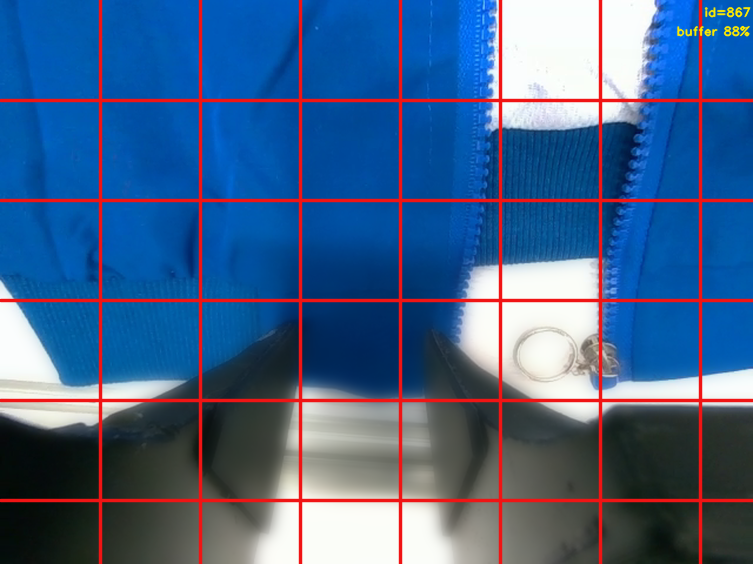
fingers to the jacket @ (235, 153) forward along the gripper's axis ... 26 mm
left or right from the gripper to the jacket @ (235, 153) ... left
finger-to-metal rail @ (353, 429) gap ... 44 mm
